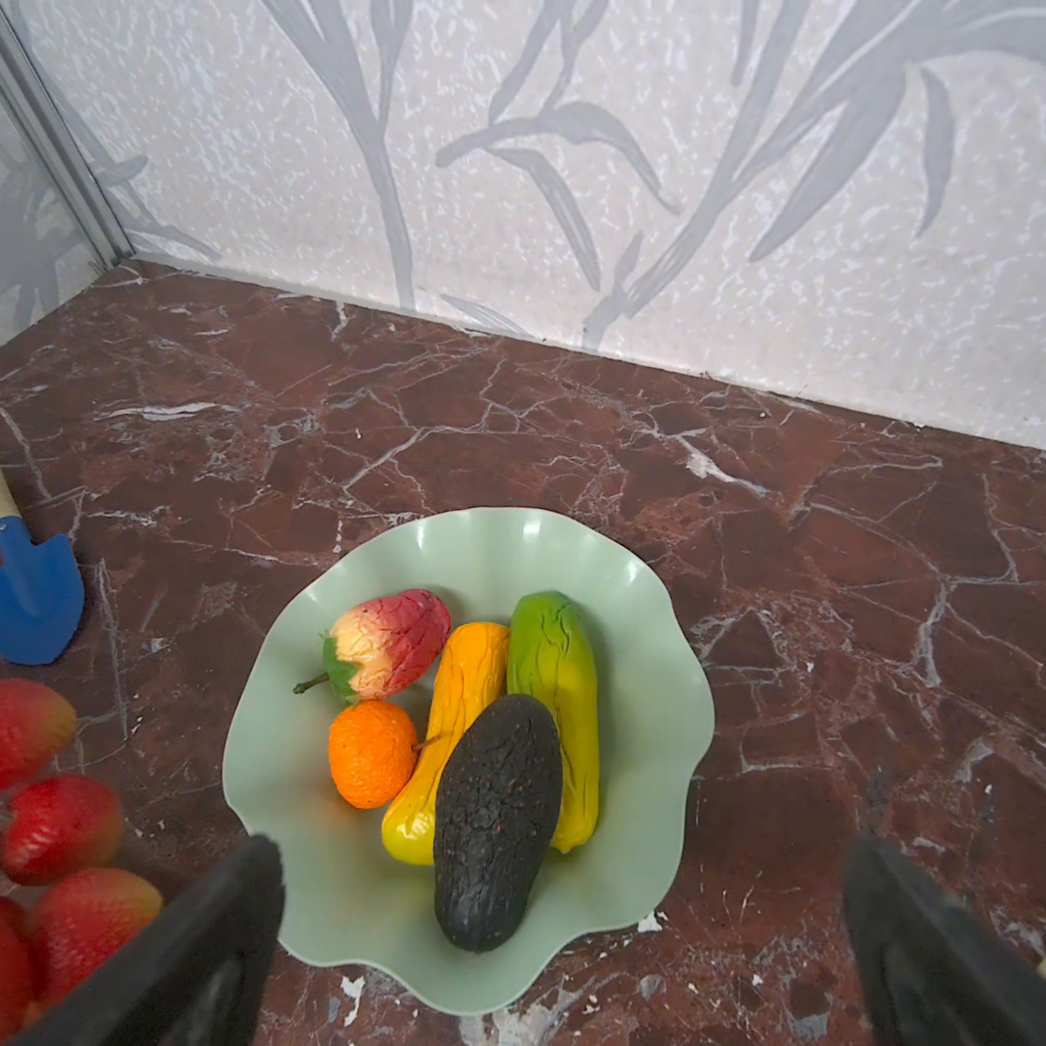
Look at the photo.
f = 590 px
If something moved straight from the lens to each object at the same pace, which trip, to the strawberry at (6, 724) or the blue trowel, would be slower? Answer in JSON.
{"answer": "the blue trowel"}
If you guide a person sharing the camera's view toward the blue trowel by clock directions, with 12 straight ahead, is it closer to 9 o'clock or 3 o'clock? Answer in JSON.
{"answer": "9 o'clock"}
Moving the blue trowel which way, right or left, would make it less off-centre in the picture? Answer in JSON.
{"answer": "right"}
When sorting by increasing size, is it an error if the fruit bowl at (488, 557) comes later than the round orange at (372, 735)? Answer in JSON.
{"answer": "no"}
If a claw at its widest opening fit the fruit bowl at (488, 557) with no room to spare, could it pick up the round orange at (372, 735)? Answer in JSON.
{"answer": "yes"}
